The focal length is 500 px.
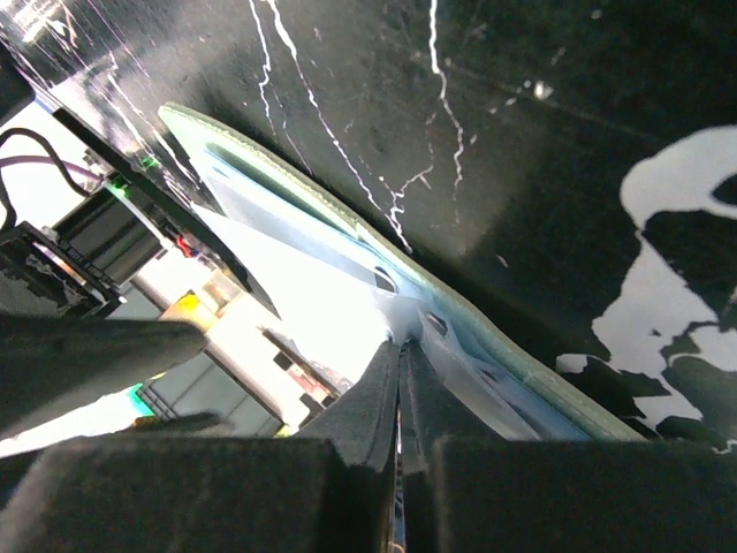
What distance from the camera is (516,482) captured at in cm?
3.1

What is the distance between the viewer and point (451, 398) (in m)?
0.095

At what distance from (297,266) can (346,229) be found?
0.166ft

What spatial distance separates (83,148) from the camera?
1.376ft

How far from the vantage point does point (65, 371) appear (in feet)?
0.464

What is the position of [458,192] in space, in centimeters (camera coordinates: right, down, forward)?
(1.3, -1.2, 6.9)

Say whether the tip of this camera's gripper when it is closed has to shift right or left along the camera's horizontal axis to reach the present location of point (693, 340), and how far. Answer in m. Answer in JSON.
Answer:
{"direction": "right", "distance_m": 0.028}

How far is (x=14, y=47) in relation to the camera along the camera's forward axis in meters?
0.277

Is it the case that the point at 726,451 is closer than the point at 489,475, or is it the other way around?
the point at 489,475

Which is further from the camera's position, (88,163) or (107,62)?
(88,163)

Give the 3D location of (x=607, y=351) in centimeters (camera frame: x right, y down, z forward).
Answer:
(3.6, 1.1, 7.2)

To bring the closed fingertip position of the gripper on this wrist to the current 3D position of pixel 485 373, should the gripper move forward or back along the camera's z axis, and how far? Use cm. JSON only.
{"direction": "back", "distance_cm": 4.5}

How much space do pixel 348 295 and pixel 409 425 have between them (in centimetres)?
5.8

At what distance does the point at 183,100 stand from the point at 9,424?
0.106m

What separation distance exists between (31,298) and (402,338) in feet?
0.988

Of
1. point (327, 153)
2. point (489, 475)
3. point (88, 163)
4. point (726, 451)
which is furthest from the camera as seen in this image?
point (88, 163)

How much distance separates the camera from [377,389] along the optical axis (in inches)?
3.91

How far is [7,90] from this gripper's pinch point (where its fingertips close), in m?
0.350

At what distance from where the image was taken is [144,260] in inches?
15.20

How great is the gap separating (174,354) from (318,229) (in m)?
0.072

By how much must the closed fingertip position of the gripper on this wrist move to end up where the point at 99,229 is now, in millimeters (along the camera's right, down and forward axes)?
(-198, -53, 216)

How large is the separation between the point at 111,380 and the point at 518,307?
0.417ft

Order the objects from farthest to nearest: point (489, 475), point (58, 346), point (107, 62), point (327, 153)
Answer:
point (107, 62) > point (58, 346) > point (327, 153) > point (489, 475)

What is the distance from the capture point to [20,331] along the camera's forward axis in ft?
0.423

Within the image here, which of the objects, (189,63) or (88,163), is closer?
(189,63)

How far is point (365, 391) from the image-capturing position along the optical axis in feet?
0.327

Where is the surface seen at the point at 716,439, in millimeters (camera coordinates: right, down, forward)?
(51, 24, 69)
